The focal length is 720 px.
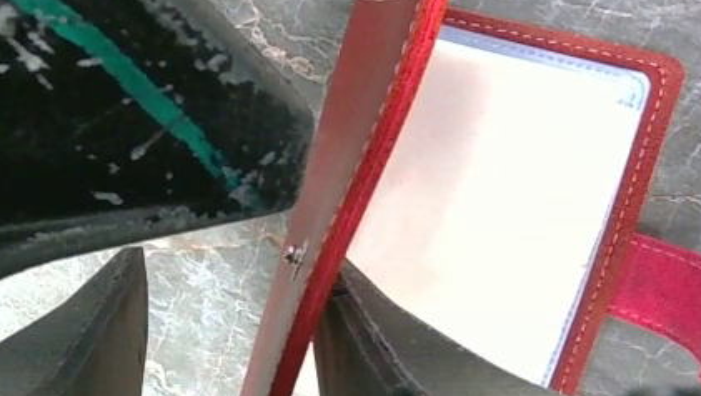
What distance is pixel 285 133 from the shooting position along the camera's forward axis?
0.073 meters

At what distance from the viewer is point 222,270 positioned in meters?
0.195

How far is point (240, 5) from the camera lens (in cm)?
18.2

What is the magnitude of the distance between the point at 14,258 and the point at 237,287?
132 mm

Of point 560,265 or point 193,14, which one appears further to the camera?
point 560,265

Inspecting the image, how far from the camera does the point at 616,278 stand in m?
0.184

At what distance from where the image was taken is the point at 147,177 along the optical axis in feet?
0.220

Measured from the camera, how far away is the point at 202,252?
194 millimetres

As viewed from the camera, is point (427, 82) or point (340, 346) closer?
point (340, 346)

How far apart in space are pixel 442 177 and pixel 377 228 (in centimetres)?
2.1

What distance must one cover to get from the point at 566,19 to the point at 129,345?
128mm

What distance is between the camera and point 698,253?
18.8 cm

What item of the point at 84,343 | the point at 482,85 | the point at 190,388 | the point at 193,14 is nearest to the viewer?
the point at 193,14

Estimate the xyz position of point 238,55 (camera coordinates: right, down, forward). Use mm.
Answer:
(-10, -13, 65)

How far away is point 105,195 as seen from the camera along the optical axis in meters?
0.066

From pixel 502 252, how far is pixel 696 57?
0.063m

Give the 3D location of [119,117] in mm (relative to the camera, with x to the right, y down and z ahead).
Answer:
(-21, -7, 62)

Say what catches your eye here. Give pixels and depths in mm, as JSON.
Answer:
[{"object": "raised cover", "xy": [333, 228], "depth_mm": 107}]
